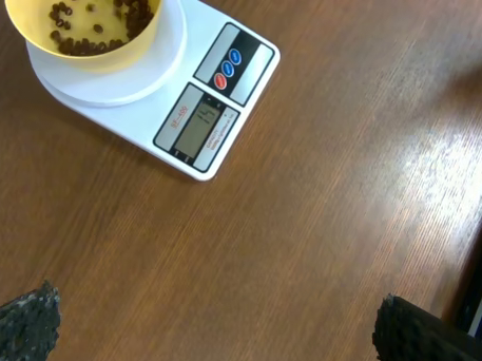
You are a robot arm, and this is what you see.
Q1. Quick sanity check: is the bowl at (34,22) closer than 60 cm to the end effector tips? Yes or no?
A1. yes

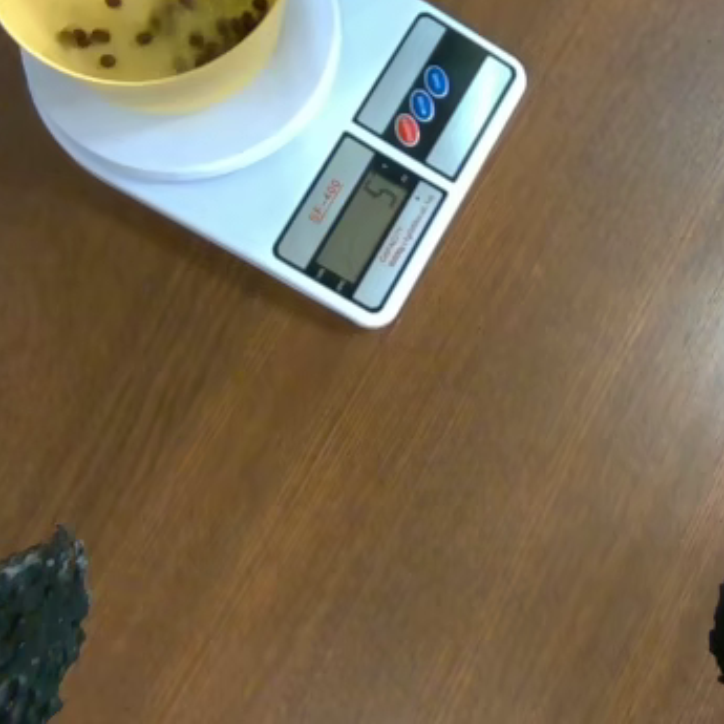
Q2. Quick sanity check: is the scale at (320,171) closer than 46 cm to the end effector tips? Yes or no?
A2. yes

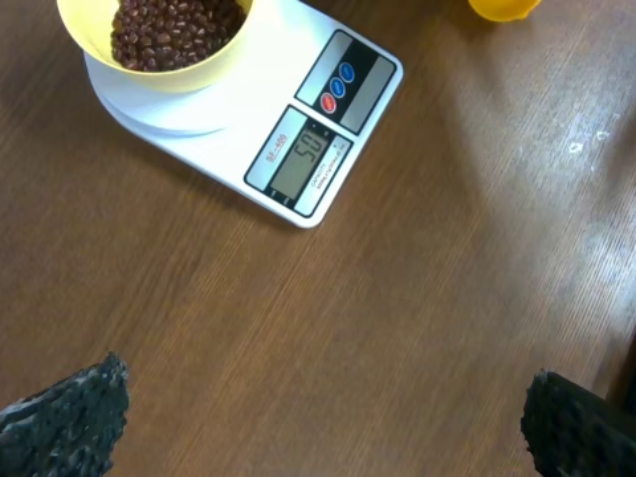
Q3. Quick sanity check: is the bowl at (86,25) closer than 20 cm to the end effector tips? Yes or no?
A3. no

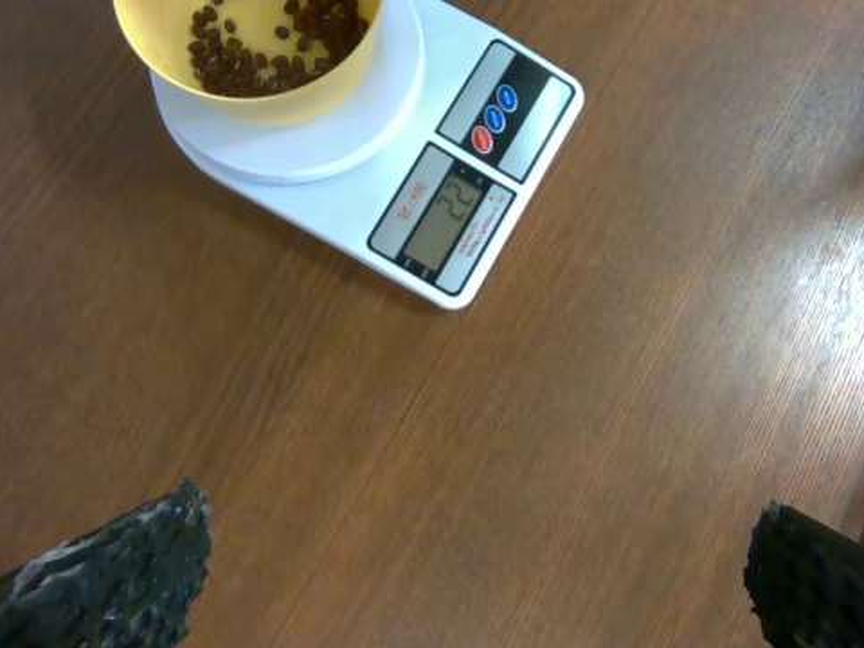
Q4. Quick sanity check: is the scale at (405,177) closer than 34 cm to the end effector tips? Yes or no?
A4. yes

